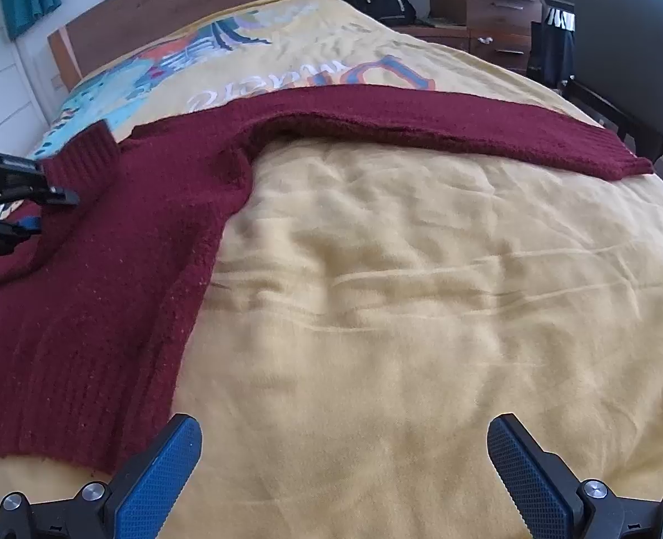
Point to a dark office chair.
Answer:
(626, 48)

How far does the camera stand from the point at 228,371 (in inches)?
6.66

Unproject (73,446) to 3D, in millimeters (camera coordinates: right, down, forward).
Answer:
(-155, 96, 139)

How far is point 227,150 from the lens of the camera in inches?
11.64

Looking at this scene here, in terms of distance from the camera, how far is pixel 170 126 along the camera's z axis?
39.4cm

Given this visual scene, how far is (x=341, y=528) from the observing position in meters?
0.114

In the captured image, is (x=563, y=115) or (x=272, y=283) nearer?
(x=272, y=283)

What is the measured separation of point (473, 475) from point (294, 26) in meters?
1.302

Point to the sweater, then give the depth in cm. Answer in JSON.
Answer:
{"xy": [93, 298], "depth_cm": 21.1}

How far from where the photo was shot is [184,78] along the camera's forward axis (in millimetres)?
706

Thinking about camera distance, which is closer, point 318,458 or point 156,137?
point 318,458

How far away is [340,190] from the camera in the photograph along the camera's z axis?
247mm

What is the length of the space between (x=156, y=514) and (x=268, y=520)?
0.237ft

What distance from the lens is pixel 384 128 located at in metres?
0.272

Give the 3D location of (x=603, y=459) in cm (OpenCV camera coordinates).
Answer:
(12.8, 8.4, 10.4)

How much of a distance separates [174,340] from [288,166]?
170 millimetres

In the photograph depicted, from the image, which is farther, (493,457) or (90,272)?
(90,272)

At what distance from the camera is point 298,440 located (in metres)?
0.141

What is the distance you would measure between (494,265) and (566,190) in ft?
0.376

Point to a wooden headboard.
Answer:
(187,9)
